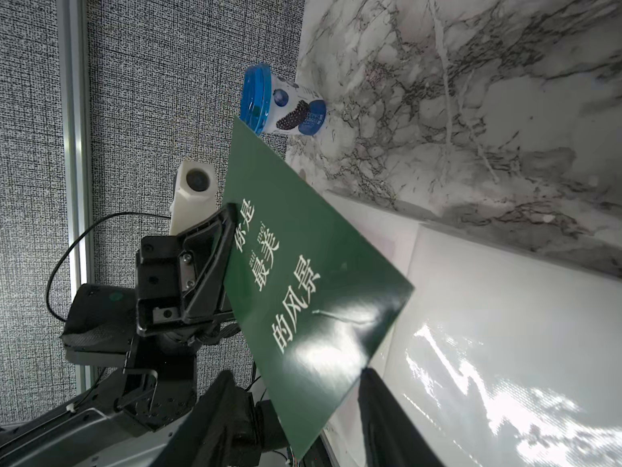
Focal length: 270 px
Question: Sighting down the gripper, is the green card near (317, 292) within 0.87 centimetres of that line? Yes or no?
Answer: no

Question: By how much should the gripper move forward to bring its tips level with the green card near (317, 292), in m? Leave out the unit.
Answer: 0.025

